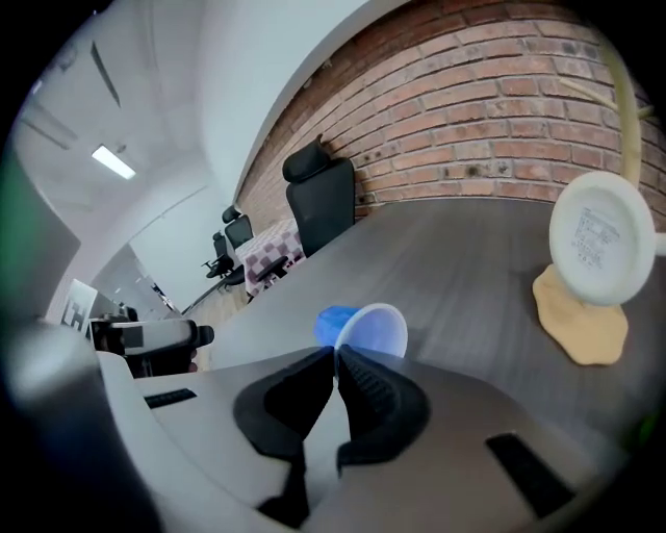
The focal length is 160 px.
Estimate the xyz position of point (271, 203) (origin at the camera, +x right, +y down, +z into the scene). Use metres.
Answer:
(-0.745, -0.741, 1.643)

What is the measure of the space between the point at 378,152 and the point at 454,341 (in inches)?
27.08

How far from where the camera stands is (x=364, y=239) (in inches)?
17.29

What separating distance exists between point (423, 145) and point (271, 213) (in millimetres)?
1828

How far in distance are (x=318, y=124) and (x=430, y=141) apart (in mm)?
555

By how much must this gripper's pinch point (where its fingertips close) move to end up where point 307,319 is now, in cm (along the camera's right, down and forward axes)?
(-4.4, 3.6, 16.0)

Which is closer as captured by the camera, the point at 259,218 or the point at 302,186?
the point at 302,186

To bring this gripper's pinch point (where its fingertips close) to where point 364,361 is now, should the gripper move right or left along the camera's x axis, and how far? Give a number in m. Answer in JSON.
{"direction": "right", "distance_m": 0.024}

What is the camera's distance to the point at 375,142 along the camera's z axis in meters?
0.525

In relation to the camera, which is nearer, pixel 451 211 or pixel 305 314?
pixel 305 314

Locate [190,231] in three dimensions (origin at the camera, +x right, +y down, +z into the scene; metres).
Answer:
(-3.099, -0.787, 2.604)

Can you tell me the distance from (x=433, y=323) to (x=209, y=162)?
395.5cm

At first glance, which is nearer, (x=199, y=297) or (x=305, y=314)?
(x=305, y=314)

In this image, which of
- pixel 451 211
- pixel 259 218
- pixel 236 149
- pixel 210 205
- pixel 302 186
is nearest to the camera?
pixel 451 211

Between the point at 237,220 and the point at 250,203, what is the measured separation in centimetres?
61.2

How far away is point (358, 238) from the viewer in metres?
0.458

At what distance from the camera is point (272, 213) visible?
5.935 feet

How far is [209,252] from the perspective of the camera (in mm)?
2934

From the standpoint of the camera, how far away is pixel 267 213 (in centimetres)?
190.4

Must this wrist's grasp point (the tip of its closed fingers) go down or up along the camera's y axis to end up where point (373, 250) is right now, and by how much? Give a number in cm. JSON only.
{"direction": "up", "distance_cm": 9.7}

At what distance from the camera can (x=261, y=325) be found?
300 millimetres

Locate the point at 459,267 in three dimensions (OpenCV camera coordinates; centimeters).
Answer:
(20.4, -0.3, 22.3)

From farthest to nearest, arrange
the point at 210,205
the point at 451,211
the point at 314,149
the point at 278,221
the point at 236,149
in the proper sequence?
the point at 210,205 > the point at 278,221 > the point at 236,149 > the point at 314,149 > the point at 451,211

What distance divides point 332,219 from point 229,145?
154.2 centimetres

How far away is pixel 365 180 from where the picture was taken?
2.224ft

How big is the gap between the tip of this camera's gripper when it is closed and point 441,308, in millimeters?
165

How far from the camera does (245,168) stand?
1.313m
